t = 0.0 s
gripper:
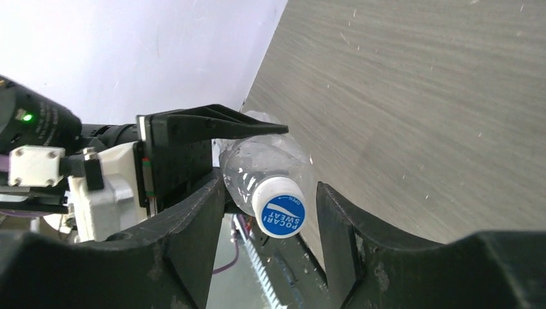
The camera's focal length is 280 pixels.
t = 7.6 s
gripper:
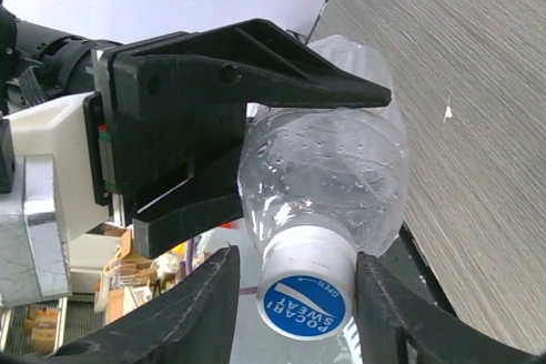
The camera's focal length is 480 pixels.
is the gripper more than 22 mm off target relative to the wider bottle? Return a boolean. False
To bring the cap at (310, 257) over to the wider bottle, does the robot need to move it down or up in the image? Up.
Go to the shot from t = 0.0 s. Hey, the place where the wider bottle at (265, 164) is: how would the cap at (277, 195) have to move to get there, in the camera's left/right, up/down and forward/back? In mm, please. Left by 7 mm, then up by 16 mm, then forward by 41 mm.
